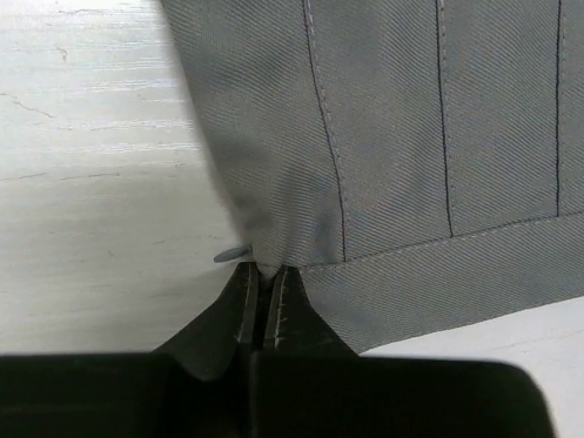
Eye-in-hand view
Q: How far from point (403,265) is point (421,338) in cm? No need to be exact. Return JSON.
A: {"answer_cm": 3}
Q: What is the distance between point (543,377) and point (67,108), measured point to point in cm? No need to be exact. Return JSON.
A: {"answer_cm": 21}
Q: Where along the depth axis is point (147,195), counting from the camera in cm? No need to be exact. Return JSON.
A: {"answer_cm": 13}
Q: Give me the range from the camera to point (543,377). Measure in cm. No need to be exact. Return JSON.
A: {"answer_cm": 20}
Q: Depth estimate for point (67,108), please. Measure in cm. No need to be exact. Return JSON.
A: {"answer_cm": 12}
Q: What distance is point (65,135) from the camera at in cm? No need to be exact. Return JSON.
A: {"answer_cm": 12}
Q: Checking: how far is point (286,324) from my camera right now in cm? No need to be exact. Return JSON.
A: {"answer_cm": 9}
